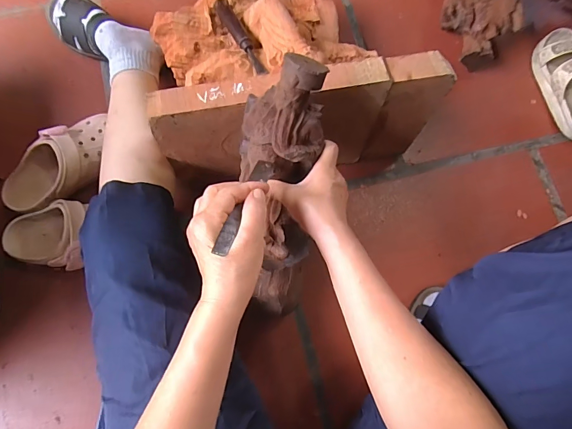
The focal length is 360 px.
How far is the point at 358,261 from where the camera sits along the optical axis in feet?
1.15

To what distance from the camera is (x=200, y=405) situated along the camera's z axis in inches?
11.65

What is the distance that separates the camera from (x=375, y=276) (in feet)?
1.13

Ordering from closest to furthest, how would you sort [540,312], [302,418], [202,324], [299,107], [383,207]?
[540,312], [202,324], [299,107], [302,418], [383,207]

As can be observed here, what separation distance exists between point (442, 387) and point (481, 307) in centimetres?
7.0

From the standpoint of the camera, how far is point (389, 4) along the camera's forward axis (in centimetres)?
78.0

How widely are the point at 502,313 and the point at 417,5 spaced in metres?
0.71

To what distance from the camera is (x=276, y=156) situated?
1.353 feet

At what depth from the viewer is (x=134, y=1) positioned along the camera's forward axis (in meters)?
0.77

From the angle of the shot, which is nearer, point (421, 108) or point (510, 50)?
point (421, 108)

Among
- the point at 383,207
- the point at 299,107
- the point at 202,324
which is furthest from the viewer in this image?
the point at 383,207

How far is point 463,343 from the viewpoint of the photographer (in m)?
0.30

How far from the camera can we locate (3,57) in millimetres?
705

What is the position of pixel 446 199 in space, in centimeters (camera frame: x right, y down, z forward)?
(30.3, -3.0, 69.2)

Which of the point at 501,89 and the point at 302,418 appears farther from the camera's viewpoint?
the point at 501,89

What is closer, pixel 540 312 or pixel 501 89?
pixel 540 312

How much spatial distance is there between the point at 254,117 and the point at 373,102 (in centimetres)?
18.5

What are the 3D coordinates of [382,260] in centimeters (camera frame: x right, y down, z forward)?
(17.4, 8.2, 65.8)

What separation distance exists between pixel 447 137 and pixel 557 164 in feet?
1.00

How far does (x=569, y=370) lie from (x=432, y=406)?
0.09 metres

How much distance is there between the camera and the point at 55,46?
72.5cm

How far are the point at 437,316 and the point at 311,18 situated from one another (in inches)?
21.47

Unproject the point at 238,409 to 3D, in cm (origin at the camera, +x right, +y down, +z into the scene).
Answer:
(-5.7, 22.9, 42.7)
